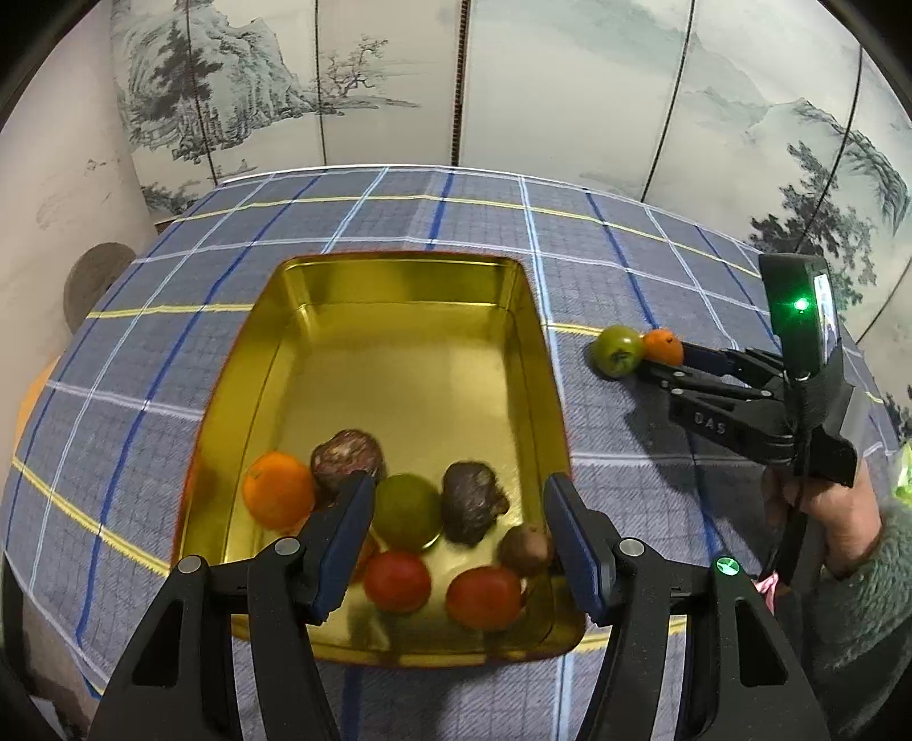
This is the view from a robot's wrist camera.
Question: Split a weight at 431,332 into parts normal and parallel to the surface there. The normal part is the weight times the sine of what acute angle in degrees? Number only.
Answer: 89

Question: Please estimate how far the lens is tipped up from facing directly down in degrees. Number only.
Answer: 38

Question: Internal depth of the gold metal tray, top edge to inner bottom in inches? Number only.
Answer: 1.8

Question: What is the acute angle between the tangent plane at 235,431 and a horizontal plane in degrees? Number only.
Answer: 90

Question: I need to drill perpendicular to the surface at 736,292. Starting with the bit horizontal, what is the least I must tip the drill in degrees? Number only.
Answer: 90

